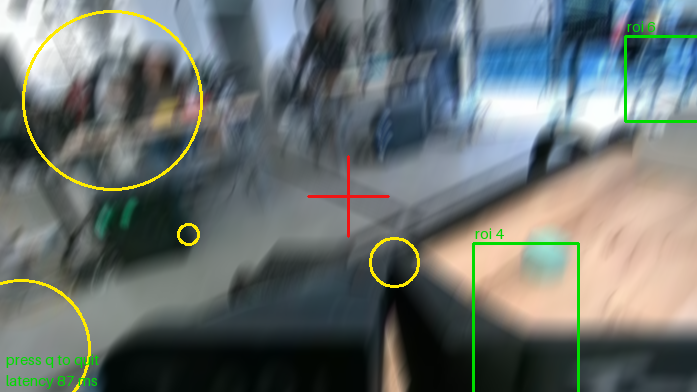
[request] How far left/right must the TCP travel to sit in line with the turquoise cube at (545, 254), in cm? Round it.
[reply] 18 centimeters to the right or so.
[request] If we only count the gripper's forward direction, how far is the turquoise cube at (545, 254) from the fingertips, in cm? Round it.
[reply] Estimated 21 centimeters.
